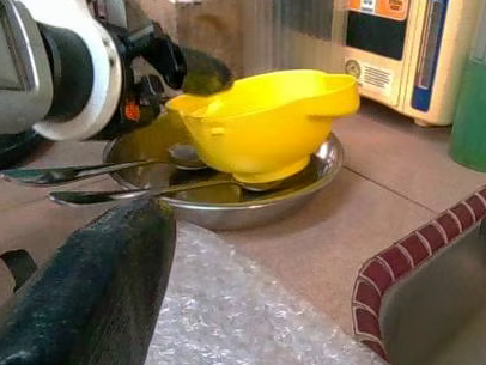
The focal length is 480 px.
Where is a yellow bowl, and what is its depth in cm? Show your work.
Pixel: (257, 131)
Edge pixels: (196, 146), (358, 103)
Span in the image = sqrt((358 - 196)^2 + (146 - 103)^2) = 168 px
Physical span ≈ 10.7 cm
Depth = focal length * physical span / span in the image = 480 * 10.7 / 168 = 30.6 cm
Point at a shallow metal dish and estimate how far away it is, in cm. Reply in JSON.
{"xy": [228, 206], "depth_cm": 27.0}
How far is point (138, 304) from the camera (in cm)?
7.9
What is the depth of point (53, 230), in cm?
28.6
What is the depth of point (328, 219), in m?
0.309
